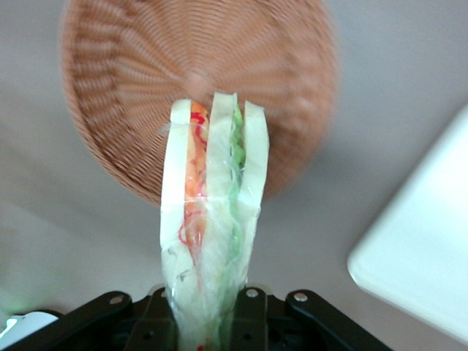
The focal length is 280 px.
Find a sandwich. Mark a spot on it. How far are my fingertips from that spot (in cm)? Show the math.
Where the fingertips would meet: pixel (214, 270), depth ≈ 16.3 cm
Sandwich: pixel (212, 220), depth ≈ 11.8 cm
Forward = object depth − fingertip depth = 11.8 − 16.3 = -4.5 cm
Right of the fingertips ≈ 0.2 cm
Down from the fingertips ≈ -3.5 cm
Straight-line distance = √(forward² + right² + down²) = √((-4.5)² + 0.2² + (-3.5)²) = 5.7 cm
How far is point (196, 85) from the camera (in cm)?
33.3
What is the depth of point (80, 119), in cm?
32.8
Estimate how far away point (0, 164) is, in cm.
44.9
